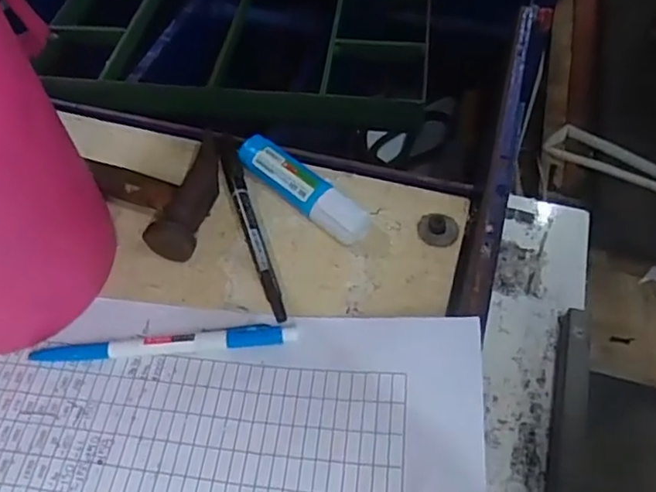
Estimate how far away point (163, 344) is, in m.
0.31
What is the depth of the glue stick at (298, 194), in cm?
36.5
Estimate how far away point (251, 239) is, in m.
0.35
